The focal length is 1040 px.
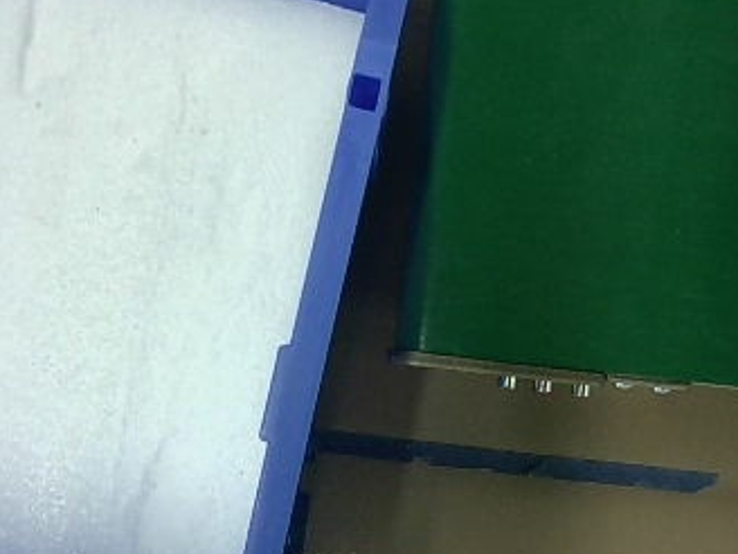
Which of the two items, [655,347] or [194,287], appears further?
[194,287]

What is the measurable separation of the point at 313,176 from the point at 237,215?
0.113 feet

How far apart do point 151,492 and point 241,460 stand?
0.038 m

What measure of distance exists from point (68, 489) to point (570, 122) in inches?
9.53

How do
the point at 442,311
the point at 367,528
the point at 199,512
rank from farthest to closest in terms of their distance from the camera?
the point at 367,528
the point at 199,512
the point at 442,311

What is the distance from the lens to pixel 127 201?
1.400 feet

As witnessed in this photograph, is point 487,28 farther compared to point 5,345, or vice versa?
point 5,345

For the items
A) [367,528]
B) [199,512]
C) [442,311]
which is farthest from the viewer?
[367,528]

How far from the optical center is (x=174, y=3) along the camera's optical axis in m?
0.433

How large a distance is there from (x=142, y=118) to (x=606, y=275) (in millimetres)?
194

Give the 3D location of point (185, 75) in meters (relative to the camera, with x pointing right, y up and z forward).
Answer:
(-0.073, 0.080, 0.431)

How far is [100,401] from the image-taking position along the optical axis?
1.380 ft

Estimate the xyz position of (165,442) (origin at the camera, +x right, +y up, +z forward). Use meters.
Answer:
(-0.081, -0.066, 0.420)

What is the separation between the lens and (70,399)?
0.420 metres

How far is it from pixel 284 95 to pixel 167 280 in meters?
0.088

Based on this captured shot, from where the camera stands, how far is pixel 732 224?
389 mm

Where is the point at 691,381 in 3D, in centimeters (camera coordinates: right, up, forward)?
(12.2, -3.9, 38.5)

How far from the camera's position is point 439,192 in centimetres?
38.8

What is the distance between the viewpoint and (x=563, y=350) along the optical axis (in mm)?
383

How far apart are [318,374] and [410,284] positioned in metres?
0.083

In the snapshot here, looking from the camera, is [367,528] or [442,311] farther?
[367,528]

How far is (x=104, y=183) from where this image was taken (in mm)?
427

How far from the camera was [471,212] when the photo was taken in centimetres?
38.7
